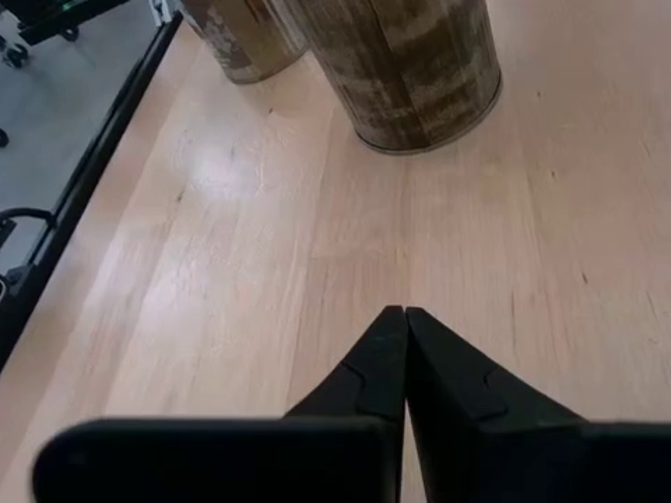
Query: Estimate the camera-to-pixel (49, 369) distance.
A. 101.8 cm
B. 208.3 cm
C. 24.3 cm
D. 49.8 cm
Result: C. 24.3 cm
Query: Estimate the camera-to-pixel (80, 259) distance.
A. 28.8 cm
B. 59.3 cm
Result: A. 28.8 cm
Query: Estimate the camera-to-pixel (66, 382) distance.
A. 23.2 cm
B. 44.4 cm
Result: A. 23.2 cm
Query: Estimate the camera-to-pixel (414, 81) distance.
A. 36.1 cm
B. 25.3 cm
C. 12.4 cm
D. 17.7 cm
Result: D. 17.7 cm
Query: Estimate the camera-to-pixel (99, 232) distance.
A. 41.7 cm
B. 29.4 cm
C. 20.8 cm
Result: B. 29.4 cm
